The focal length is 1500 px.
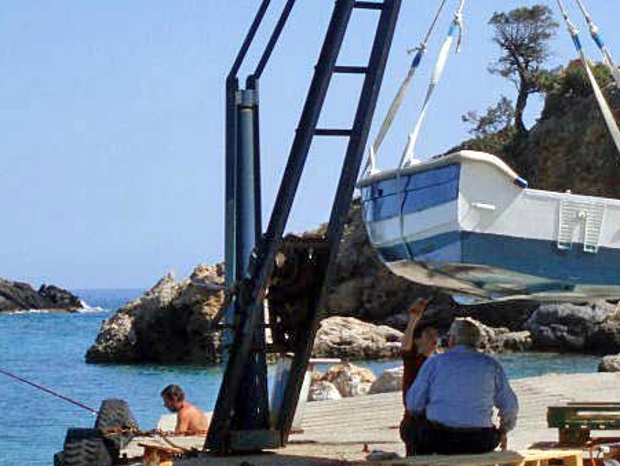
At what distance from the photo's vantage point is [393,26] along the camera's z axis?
48.8 ft

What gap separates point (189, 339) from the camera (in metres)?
72.3

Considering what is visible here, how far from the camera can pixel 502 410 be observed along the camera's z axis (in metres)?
12.0

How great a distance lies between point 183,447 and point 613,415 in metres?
4.92

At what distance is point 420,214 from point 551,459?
268cm

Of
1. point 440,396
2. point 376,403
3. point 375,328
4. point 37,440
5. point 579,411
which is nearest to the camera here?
point 440,396

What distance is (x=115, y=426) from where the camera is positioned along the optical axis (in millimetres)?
16774

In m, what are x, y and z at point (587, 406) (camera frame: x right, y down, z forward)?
(2.75, 1.71, 14.76)

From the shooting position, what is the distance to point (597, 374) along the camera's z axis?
28.5 m

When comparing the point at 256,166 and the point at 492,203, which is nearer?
the point at 492,203

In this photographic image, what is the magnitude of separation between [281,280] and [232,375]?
45.8 inches

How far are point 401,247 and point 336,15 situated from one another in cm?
252

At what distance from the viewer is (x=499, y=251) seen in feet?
42.5

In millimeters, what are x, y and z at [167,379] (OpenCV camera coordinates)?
(-5750, 5919, 60378)

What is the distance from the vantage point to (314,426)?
824 inches

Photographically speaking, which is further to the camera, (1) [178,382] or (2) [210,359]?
(2) [210,359]

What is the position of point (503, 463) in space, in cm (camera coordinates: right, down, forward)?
(149, 177, 1145)

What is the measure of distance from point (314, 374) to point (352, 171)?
2040cm

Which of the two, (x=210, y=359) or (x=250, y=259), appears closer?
(x=250, y=259)

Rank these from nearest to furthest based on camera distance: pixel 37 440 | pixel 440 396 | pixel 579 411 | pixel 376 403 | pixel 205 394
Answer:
pixel 440 396 → pixel 579 411 → pixel 376 403 → pixel 37 440 → pixel 205 394

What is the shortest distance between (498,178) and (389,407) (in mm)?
10791

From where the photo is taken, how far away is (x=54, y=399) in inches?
1999

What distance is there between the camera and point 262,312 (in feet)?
52.8
